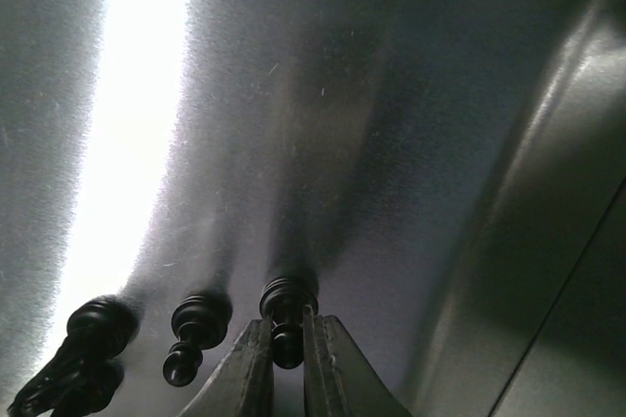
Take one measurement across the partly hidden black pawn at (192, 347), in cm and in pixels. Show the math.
Actual size ≈ 2.5 cm
Endpoints: (182, 386), (207, 294)
Size in pixels = √((207 - 182)² + (386 - 294)²) = 95 px
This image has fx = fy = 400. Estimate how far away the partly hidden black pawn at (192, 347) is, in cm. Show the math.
Distance = focal length · actual size / size in pixels = 400 · 2.5 / 95 = 10.5 cm
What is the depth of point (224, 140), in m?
0.10
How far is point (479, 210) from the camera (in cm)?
10.0
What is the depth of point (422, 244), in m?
0.10
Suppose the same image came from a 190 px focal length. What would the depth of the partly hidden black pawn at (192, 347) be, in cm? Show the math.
Distance = focal length · actual size / size in pixels = 190 · 2.5 / 95 = 5.0 cm
